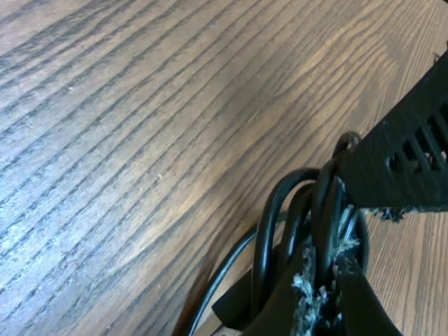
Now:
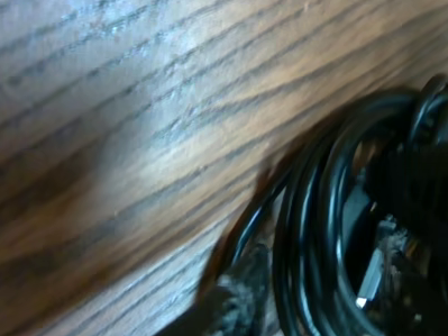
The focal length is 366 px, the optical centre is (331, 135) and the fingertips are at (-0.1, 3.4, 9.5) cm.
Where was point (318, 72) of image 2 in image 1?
[184, 216]
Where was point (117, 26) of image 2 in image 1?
[13, 251]
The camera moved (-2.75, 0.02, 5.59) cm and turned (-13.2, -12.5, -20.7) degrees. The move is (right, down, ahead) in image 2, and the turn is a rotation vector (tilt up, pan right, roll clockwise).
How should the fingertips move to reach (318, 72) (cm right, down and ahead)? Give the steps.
In image 1: (184, 216)
Lens distortion: small
Without the rotation = (184, 216) rotated by (13.2, 12.5, 20.7) degrees = (267, 90)
Parallax in x = 267 - 318 = -51 px
Pixels from centre = 267 - 331 = -64 px
Depth = (focal length * move right - pixels from centre * move ahead) / parallax = (366 * (-2.75) - (-64) * 5.59) / (-51) = (-1006.5 - (-357.76)) / (-51) = -648.74 / (-51) = 12.7 cm
Right of the camera = (x - centre x) * depth / focal length = (318 - 331) * 12.7 / 366 = -0.5 cm
Down from the camera = (y - centre y) * depth / focal length = (72 - 135) * 12.7 / 366 = -2.2 cm
Offset = (right, down, depth) - fingertips = (-0.5, -2.2, 12.7) - (-0.1, 3.4, 9.5) = (-0.4, -5.6, 3.2) cm
Between the fingers? no
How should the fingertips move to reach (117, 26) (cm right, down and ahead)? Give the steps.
In image 1: (13, 251)
Lens distortion: small
Without the rotation = (13, 251) rotated by (13.2, 12.5, 20.7) degrees = (131, 67)
Parallax in y = 67 - 26 = 41 px
Pixels from centre = 67 - 135 = -68 px
Depth = (focal length * move down - pixels from centre * move ahead) / parallax = (366 * 0.02 - (-68) * 5.59) / 41 = (7.32 - (-380.12)) / 41 = 387.44 / 41 = 9.4 cm
Right of the camera = (x - centre x) * depth / focal length = (117 - 331) * 9.4 / 366 = -5.5 cm
Down from the camera = (y - centre y) * depth / focal length = (26 - 135) * 9.4 / 366 = -2.8 cm
Offset = (right, down, depth) - fingertips = (-5.5, -2.8, 9.4) - (-0.1, 3.4, 9.5) = (-5.4, -6.2, -0.1) cm
Between the fingers? no
